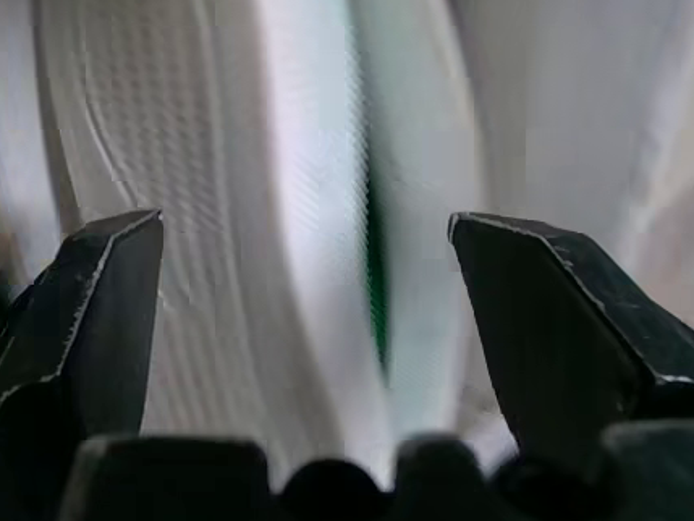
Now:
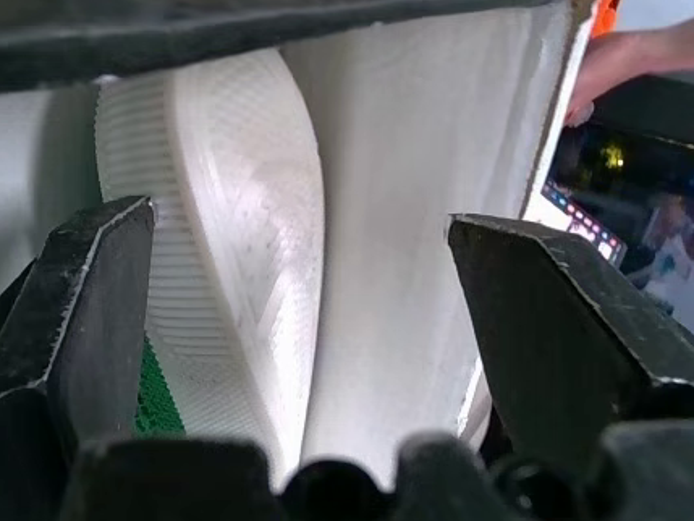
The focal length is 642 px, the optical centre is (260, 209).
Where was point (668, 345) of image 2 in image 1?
on the gripper
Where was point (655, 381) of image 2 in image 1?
on the gripper
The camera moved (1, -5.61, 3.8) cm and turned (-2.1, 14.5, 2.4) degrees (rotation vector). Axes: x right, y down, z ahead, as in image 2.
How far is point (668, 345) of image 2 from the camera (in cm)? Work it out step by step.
Match in image 1: it moves with the camera, so can't triangulate
Depth by eye ≈ 6.4 cm
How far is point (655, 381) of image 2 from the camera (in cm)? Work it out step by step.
Match in image 1: it moves with the camera, so can't triangulate
Depth by eye ≈ 6.1 cm
